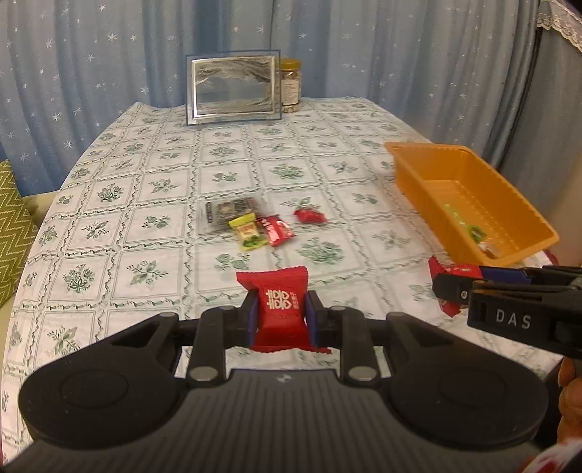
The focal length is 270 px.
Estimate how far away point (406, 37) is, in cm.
73.7
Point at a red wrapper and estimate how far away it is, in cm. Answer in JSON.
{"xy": [276, 229], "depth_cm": 31.8}
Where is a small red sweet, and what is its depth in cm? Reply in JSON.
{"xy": [309, 215], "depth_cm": 33.9}
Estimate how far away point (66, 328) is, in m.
0.211
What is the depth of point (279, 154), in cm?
47.5
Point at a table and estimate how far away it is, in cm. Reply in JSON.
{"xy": [163, 174], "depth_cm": 42.0}
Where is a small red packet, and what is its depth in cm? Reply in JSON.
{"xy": [278, 303], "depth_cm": 14.2}
